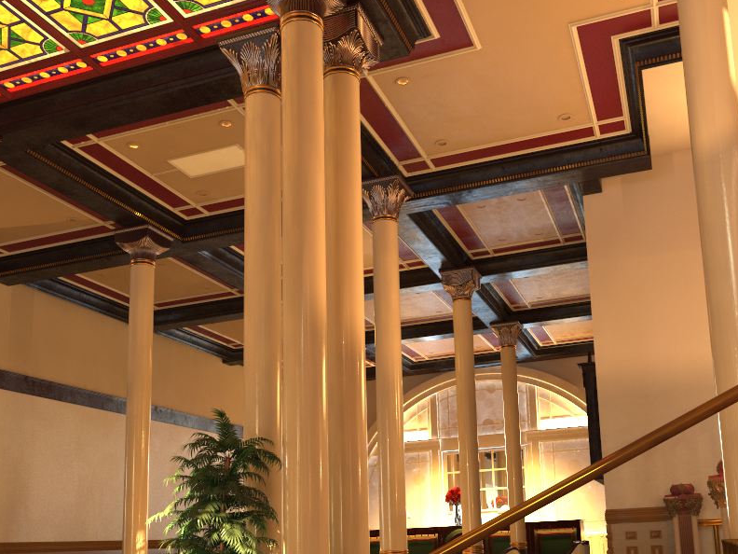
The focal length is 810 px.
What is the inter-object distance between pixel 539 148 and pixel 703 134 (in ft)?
17.6

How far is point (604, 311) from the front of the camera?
11430mm

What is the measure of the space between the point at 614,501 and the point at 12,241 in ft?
34.3

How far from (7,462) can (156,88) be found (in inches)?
326

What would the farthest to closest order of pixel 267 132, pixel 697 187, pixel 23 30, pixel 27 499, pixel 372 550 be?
pixel 372 550 > pixel 27 499 > pixel 23 30 > pixel 267 132 > pixel 697 187

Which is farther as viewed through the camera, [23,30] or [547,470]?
[547,470]

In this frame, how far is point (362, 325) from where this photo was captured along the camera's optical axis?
7.23m

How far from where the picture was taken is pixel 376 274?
1102 cm

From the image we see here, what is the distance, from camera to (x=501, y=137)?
36.1 ft

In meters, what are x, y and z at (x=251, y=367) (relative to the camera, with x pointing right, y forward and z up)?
(-1.05, 7.34, -0.82)

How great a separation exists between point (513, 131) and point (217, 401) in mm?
12679

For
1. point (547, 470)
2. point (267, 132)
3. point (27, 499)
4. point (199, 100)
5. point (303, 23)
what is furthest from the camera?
point (547, 470)

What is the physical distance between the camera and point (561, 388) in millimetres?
22082

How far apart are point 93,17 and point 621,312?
751cm

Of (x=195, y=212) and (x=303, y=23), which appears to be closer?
(x=303, y=23)

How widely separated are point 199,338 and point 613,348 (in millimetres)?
11494

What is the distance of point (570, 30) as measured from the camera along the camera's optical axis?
8855mm

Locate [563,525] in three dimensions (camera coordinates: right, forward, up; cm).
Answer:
(468, 1835, -583)

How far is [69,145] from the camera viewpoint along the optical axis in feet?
35.7

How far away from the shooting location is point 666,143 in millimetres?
11497

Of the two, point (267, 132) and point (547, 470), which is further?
point (547, 470)

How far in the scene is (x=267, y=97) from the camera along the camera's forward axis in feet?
26.9

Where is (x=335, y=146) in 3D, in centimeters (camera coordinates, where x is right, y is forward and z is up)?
(-31, 768, 116)
